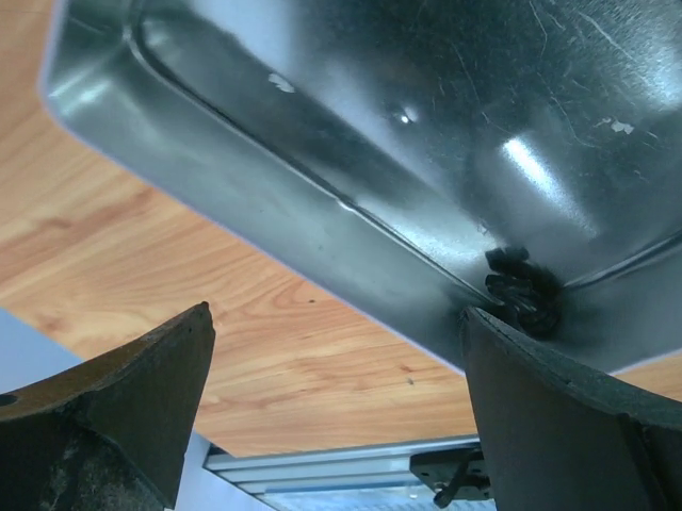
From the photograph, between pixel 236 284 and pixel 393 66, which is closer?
pixel 393 66

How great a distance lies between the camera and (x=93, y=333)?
0.297 meters

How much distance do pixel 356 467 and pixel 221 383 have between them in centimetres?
14.9

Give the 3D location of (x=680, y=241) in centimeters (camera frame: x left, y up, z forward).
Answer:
(-12.2, 0.5, 16.4)

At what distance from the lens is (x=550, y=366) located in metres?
0.095

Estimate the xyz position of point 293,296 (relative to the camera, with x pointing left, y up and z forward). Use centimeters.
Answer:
(2.4, -2.1, 23.4)

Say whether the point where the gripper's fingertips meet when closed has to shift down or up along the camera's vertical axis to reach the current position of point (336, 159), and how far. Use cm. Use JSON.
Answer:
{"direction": "up", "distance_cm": 5.4}

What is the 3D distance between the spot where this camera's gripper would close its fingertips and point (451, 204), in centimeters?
6.3

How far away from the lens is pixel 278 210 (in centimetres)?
16.6

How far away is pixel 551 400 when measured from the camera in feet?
0.281

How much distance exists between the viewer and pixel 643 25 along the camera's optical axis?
0.122 m

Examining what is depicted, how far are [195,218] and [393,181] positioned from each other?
9.2cm

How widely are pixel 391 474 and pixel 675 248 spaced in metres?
0.298

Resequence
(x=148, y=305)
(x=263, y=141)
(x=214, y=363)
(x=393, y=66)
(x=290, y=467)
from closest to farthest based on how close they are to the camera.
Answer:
1. (x=393, y=66)
2. (x=263, y=141)
3. (x=148, y=305)
4. (x=214, y=363)
5. (x=290, y=467)

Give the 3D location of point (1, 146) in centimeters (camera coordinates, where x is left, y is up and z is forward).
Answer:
(14.4, 4.6, 19.4)

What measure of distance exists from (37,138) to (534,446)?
0.209m

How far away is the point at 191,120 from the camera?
0.159 meters

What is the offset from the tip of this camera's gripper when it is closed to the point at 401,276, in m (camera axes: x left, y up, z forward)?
(-0.025, 0.011, 0.035)

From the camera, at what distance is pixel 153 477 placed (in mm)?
100

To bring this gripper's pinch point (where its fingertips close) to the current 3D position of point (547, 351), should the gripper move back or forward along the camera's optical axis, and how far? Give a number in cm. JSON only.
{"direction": "back", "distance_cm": 4.4}

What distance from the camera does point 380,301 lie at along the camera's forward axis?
172 mm

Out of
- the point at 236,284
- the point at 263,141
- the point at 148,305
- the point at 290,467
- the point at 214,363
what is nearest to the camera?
the point at 263,141

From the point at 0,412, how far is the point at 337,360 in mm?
215

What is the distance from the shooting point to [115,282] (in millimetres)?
252

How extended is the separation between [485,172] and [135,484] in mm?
139

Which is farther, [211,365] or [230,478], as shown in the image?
[230,478]

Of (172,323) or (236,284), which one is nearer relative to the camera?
(172,323)
